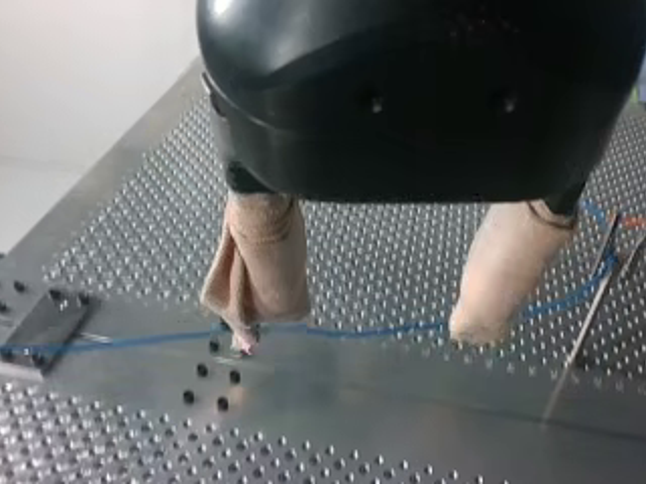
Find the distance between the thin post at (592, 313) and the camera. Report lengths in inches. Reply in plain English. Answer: Looking through the camera, the thin post at (592, 313) is about 21.2 in away.
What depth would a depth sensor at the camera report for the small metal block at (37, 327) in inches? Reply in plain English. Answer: Seen from the camera, the small metal block at (37, 327) lies at a depth of 23.0 in.
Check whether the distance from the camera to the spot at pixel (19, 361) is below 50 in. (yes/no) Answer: yes
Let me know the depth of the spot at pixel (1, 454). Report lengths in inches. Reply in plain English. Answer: In camera coordinates, the spot at pixel (1, 454) has a depth of 19.1 in.
